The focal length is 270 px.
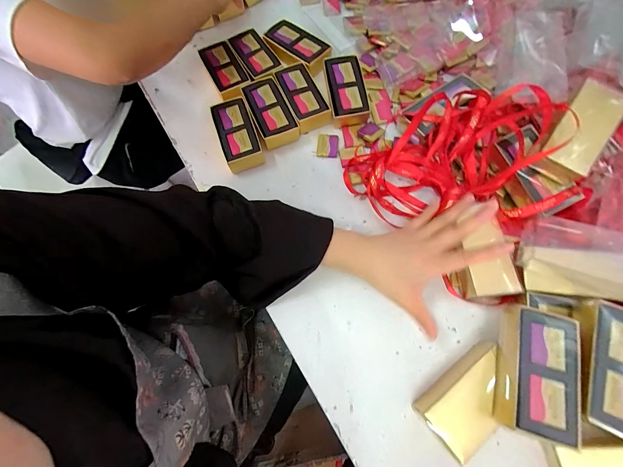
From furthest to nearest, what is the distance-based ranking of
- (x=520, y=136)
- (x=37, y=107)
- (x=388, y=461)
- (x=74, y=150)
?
(x=74, y=150), (x=37, y=107), (x=520, y=136), (x=388, y=461)

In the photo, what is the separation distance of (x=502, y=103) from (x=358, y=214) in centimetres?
22.2

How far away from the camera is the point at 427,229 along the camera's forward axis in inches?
13.06

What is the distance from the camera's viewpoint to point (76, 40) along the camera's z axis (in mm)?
297

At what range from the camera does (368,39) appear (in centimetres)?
48.6

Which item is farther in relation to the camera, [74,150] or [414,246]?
[74,150]

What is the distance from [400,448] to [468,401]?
91mm

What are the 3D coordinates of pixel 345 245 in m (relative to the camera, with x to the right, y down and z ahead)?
(0.041, 0.014, 0.326)

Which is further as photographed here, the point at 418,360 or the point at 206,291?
the point at 206,291

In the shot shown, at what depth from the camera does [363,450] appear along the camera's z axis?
300 mm

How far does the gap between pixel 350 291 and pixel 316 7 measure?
0.595 m

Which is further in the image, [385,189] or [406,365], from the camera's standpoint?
[385,189]

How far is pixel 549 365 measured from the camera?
0.264 metres

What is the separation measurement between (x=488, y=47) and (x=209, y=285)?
2.134 ft

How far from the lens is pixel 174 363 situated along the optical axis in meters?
0.341

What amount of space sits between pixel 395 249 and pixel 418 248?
0.084 ft

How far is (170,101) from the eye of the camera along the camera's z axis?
504mm

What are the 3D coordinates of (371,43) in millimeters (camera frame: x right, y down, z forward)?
(107, -339, 488)

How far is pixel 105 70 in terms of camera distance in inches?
13.26

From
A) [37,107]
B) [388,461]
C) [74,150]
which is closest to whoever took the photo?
[388,461]

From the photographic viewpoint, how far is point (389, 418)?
1.015ft

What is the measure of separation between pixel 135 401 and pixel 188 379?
0.260 feet

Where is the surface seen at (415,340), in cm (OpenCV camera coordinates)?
(12.8, 13.2, 33.8)
